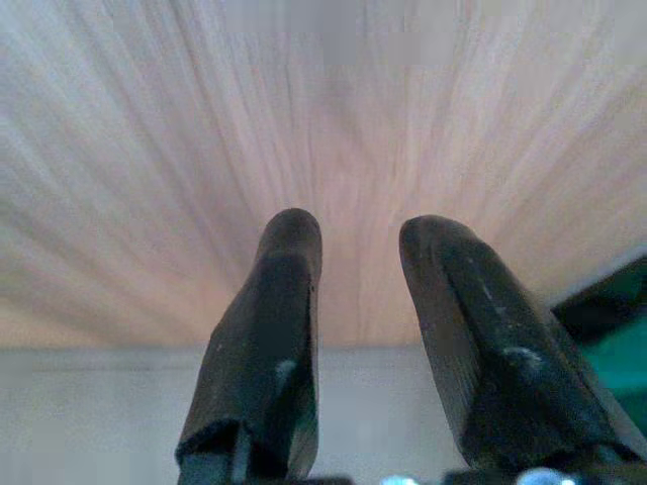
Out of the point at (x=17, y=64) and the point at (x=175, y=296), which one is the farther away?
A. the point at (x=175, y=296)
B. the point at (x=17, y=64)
A. the point at (x=175, y=296)
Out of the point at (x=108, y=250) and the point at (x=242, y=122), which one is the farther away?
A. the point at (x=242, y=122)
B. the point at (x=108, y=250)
B. the point at (x=108, y=250)
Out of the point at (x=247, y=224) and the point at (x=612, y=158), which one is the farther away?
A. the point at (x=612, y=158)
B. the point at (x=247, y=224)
B. the point at (x=247, y=224)
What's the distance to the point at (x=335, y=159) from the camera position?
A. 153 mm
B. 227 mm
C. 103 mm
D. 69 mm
B. 227 mm
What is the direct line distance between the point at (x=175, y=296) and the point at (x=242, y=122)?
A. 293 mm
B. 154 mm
A. 293 mm
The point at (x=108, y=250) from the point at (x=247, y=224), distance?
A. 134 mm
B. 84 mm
A. 134 mm
